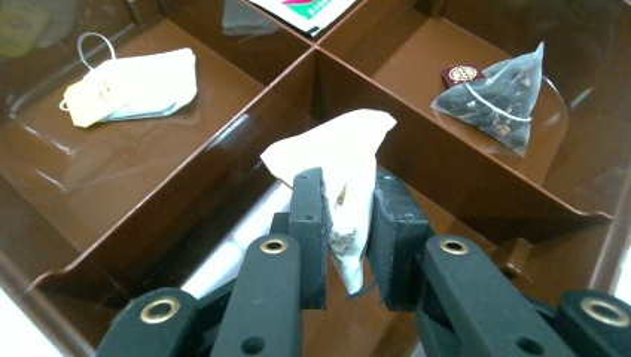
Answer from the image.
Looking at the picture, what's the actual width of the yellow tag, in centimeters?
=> 2.2 cm
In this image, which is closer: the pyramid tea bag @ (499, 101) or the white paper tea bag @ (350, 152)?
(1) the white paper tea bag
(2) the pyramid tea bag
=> (1)
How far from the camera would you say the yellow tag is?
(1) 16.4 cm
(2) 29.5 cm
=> (1)
